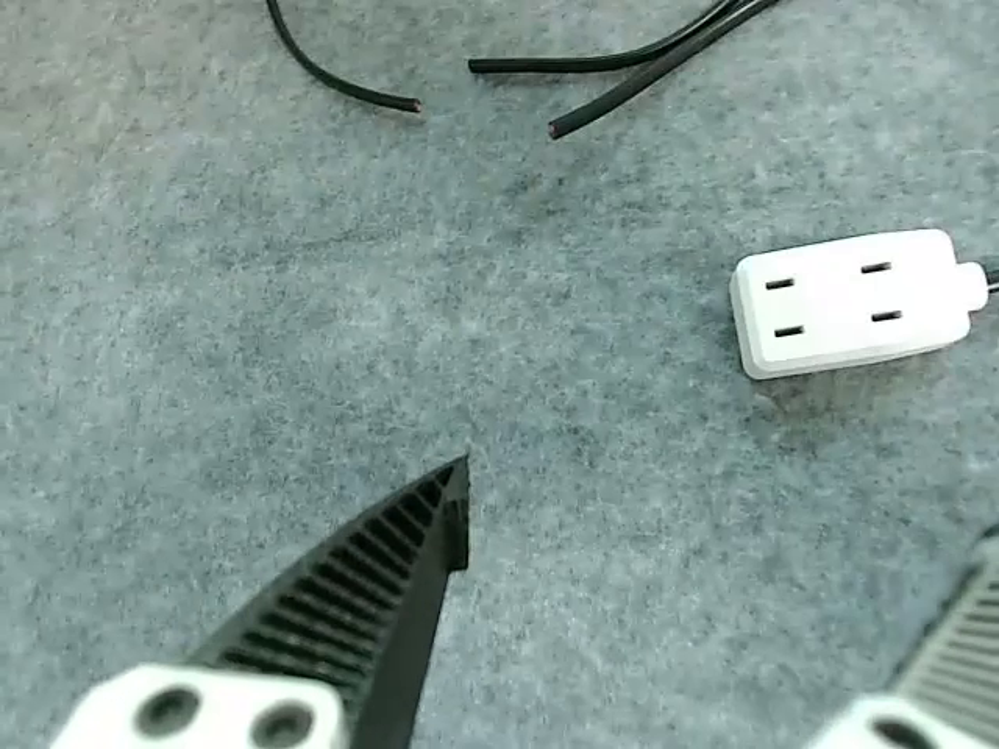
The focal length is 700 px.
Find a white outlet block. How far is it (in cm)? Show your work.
Position in the image: (853, 300)
Opposite edges: (855, 238), (877, 361)
Apparent size = sqrt((877 - 855)**2 + (361 - 238)**2) = 125 px
Real size ~ 3.0 cm
Depth = focal length * real size / apparent size = 700 * 3.0 / 125 = 16.8 cm
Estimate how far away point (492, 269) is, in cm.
21.5
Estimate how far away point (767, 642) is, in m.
0.18
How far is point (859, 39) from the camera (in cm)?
19.8
